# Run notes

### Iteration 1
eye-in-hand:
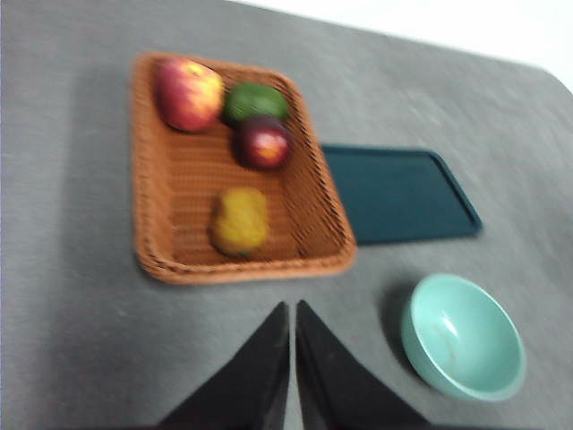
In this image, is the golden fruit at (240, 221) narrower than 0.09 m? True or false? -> true
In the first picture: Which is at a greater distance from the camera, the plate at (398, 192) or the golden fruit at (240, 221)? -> the plate

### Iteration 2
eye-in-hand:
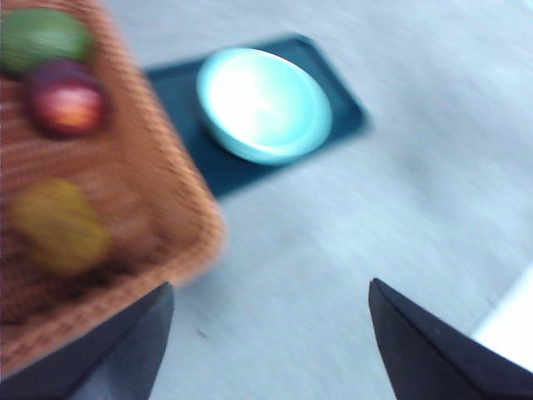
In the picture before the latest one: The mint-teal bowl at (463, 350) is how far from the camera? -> roughly 0.434 m
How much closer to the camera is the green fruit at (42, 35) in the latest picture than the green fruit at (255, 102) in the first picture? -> 0.169 m
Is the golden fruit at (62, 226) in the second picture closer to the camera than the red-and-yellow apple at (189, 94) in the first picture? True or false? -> true
